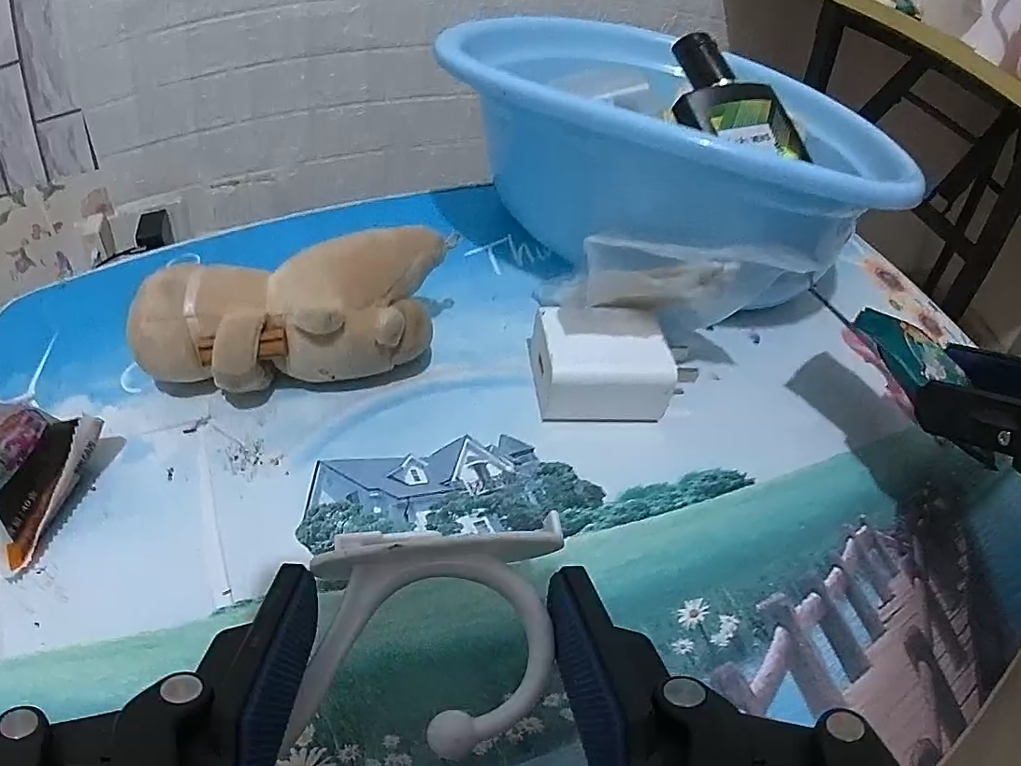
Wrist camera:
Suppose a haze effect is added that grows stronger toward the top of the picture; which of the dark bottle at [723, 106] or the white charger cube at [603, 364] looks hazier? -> the dark bottle
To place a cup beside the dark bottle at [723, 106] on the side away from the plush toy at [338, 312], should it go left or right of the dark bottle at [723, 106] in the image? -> right
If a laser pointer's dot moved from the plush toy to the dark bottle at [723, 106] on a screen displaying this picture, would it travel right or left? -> right
